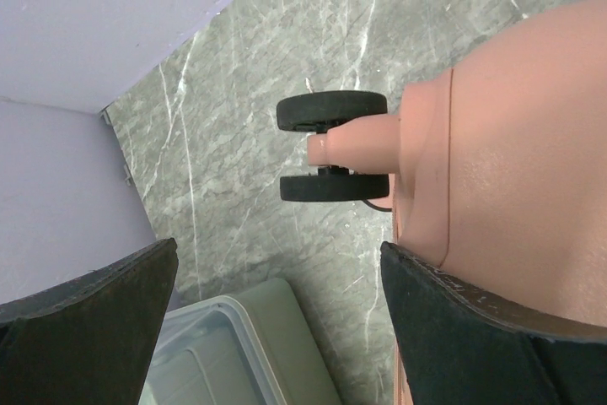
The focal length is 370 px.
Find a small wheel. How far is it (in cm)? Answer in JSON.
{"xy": [310, 113], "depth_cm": 15.6}
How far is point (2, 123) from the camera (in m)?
0.41
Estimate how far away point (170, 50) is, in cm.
43.1
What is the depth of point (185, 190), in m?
0.45
